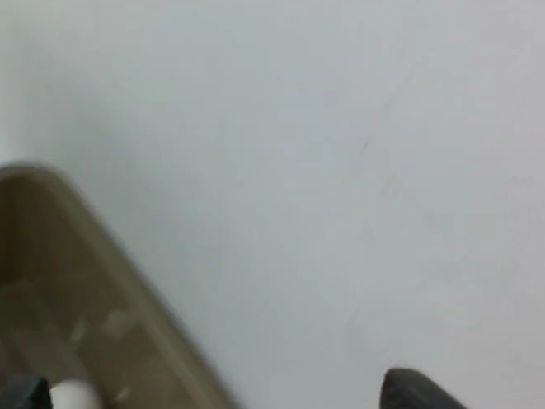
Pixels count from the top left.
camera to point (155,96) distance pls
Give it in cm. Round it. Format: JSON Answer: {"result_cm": 39}
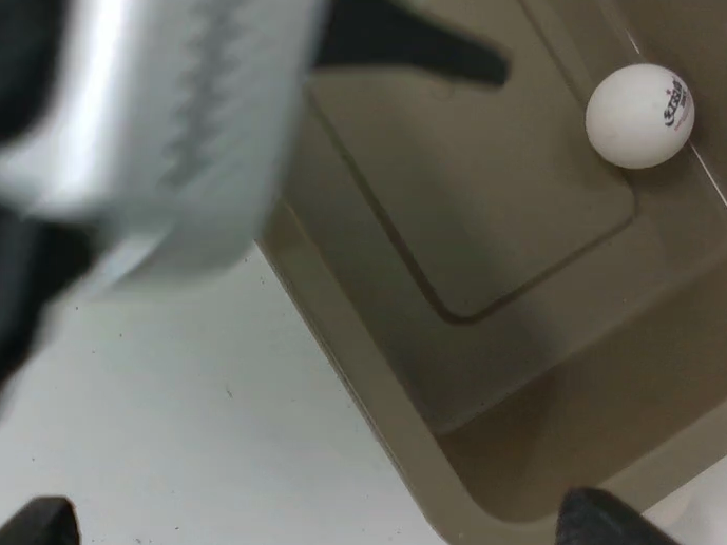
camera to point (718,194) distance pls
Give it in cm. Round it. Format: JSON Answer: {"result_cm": 41}
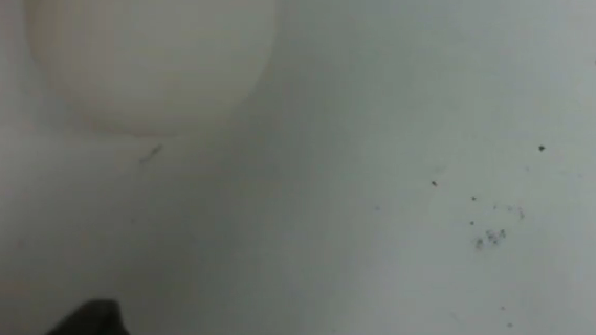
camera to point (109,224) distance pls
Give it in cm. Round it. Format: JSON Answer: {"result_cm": 16}
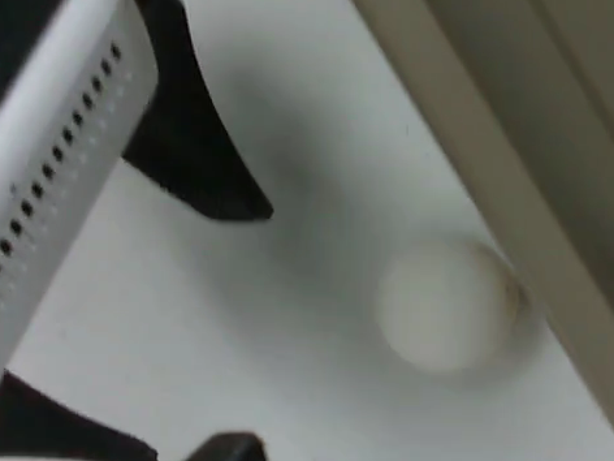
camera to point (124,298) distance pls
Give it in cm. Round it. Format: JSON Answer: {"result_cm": 35}
